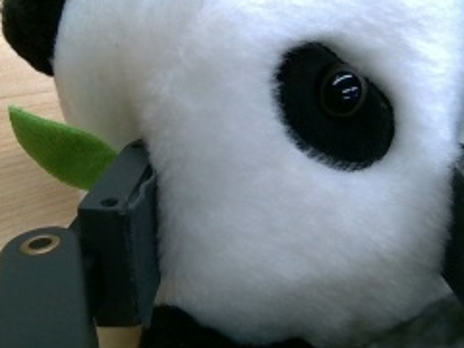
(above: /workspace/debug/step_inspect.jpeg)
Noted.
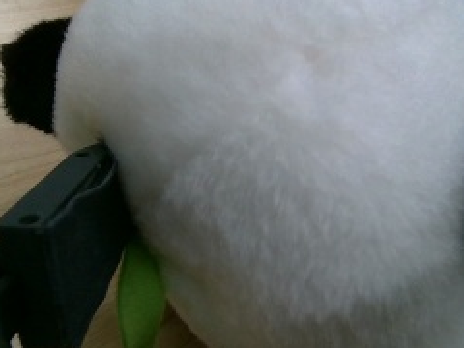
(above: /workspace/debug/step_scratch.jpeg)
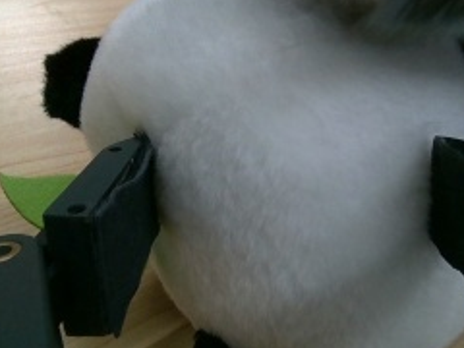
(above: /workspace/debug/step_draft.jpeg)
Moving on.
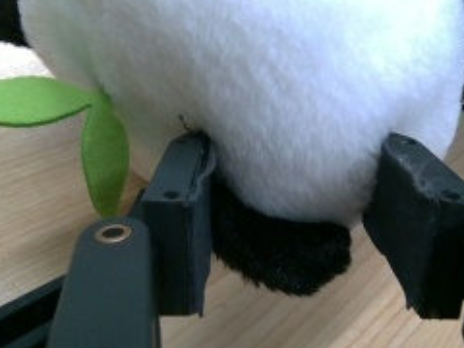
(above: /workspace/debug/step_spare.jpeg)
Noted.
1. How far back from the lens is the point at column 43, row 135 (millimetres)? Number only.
170
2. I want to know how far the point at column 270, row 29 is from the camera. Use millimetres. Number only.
91
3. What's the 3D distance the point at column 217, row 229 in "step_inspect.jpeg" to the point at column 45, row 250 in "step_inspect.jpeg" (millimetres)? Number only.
31
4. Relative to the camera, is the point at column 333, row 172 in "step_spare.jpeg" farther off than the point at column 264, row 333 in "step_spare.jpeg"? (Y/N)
N.
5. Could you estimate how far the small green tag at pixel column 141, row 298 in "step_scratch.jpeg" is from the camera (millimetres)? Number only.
95
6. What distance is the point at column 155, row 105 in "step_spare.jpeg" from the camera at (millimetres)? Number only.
98
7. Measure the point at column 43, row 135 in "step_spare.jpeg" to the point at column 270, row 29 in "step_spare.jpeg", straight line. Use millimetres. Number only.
116
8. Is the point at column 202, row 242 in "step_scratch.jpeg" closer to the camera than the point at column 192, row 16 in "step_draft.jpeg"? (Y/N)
Y.
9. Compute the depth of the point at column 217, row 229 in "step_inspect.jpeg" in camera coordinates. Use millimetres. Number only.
84
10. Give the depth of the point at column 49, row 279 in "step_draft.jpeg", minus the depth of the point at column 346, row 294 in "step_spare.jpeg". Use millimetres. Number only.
-87
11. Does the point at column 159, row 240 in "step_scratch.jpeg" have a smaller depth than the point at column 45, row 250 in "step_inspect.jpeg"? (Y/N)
N.
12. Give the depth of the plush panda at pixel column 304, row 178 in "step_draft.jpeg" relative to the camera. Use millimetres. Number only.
96
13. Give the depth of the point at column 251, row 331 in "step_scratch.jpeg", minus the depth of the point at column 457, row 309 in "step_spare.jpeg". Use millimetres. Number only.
21
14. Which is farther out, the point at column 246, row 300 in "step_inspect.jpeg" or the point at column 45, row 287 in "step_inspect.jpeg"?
point at column 246, row 300 in "step_inspect.jpeg"
